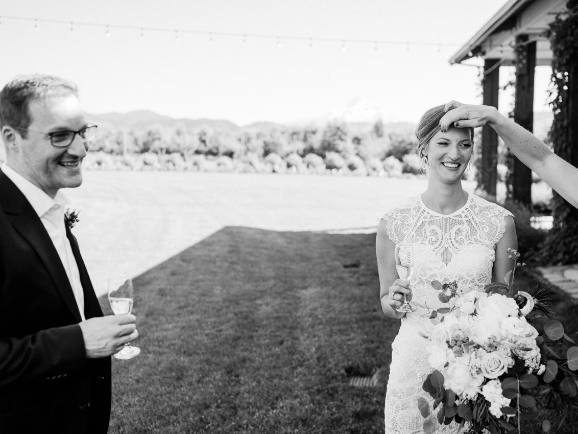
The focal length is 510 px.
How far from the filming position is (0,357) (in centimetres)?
166

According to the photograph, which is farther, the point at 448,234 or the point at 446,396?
the point at 448,234

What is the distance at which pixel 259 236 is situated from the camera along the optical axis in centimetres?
1304

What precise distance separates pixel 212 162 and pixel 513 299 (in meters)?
33.1

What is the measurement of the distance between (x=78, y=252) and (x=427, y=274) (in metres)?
1.57

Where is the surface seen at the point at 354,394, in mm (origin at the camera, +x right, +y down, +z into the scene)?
(551, 1501, 4333)

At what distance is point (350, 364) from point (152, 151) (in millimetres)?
34988

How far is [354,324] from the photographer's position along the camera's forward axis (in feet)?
20.1

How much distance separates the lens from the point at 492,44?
1153cm

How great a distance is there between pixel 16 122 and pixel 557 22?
7.83 m

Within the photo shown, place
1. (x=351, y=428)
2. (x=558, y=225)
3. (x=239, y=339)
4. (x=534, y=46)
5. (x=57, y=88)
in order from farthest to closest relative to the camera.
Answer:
(x=534, y=46) → (x=558, y=225) → (x=239, y=339) → (x=351, y=428) → (x=57, y=88)

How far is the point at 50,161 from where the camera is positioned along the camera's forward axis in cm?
192

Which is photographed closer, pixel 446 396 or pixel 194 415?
pixel 446 396

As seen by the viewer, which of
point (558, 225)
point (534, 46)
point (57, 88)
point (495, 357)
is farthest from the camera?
point (534, 46)

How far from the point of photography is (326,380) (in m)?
4.68

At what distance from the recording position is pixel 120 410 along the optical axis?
4232 mm

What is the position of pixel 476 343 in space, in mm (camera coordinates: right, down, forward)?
(600, 404, 1632)

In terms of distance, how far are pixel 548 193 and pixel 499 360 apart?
17.1 m

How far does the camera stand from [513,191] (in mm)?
10688

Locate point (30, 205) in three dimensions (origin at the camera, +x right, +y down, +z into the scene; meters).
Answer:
(-0.93, -0.04, 1.89)

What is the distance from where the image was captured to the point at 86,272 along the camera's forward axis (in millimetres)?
2158

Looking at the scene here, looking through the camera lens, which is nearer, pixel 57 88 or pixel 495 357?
pixel 495 357

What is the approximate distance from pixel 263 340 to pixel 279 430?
76.3 inches
